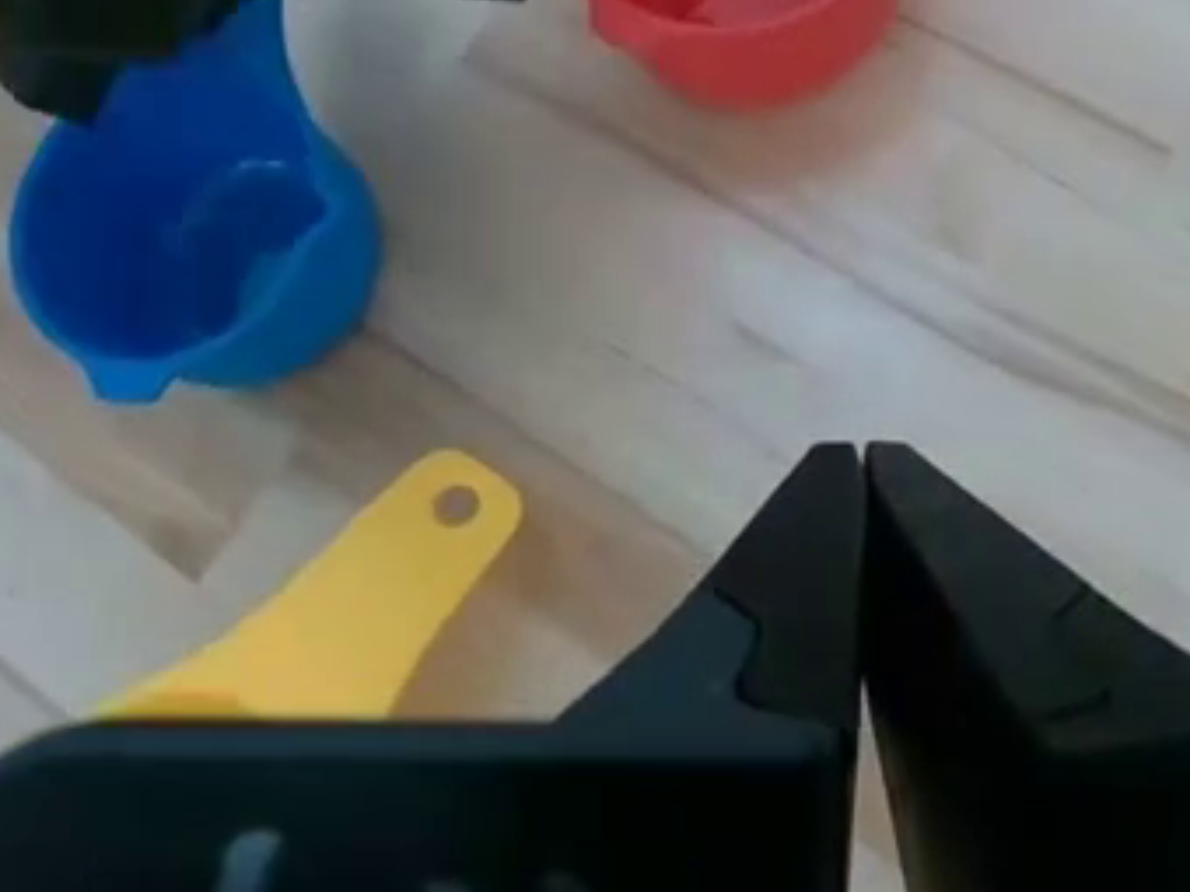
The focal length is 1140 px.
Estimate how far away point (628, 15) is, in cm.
26.6
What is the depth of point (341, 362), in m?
0.305
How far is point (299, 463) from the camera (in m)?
0.298
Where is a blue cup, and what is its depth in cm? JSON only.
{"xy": [194, 211], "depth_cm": 30.8}
